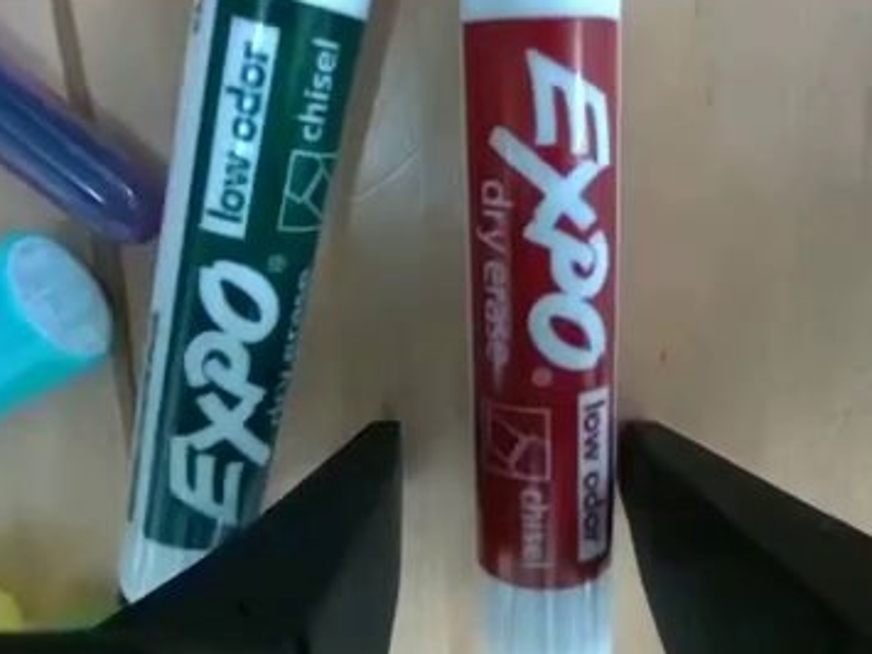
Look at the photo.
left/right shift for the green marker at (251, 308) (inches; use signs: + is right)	-1.3
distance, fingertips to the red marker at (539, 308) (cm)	3.1
